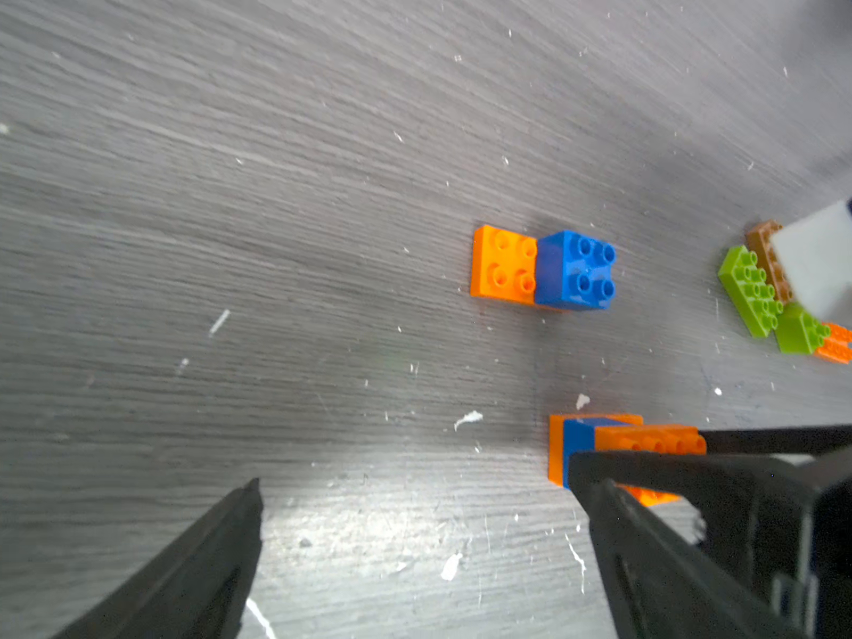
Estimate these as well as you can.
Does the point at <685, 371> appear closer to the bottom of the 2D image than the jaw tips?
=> No.
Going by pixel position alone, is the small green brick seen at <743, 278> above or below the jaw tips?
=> Above.
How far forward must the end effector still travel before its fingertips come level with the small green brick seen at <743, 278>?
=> 18.4 cm.
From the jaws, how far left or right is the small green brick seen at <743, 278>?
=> 24.3 cm right.
